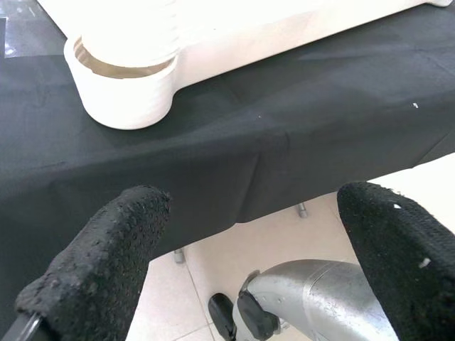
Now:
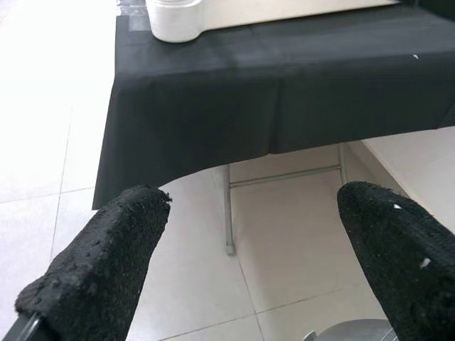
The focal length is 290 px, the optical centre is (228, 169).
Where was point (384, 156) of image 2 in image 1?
hidden
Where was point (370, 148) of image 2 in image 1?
hidden
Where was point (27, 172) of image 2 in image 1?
out of view
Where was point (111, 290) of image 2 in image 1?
on the gripper
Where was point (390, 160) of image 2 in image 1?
hidden
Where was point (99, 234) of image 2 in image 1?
on the gripper
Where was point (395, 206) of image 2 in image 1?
on the gripper
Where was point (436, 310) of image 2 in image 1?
on the gripper
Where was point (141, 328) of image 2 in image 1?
out of view
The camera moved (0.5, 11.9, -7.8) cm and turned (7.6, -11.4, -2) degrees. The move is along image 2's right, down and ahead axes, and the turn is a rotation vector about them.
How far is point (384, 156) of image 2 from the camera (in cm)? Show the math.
Same point in image 1: hidden, so can't triangulate
Estimated depth ≈ 100.8 cm
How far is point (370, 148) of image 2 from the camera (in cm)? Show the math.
Same point in image 1: hidden, so can't triangulate
Estimated depth ≈ 106.2 cm
